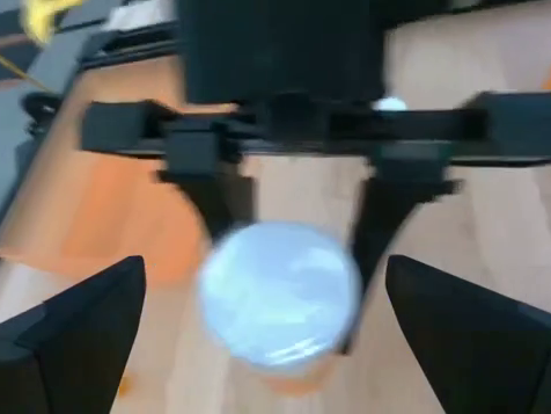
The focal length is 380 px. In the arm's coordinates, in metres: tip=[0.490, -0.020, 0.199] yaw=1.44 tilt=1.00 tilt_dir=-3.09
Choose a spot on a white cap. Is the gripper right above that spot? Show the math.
White cap: pixel (280, 280)
Spot straight below the gripper: (268, 274)
Gap right in the picture: about 0.004 m
Gap up in the picture: about -0.003 m
Picture right, in the arm's axes = (cos(yaw), sin(yaw)) = (cos(1.44), sin(1.44)) = (0.130, 0.991)
Picture up, in the arm's axes = (-sin(yaw), cos(yaw)) = (-0.991, 0.130)
Move = gap right * picture right + gap up * picture up = 0.004 * (0.130, 0.991) + (-0.003) * (-0.991, 0.130) = (0.003, 0.004) m
Goal = tip + move = (0.490, -0.020) + (0.003, 0.004) = (0.493, -0.016) m
Distance to move = sqrt(0.003^2 + 0.004^2) = 0.005 m
Lined up (within 0.02 m)? 0.005 < 0.02, so yes
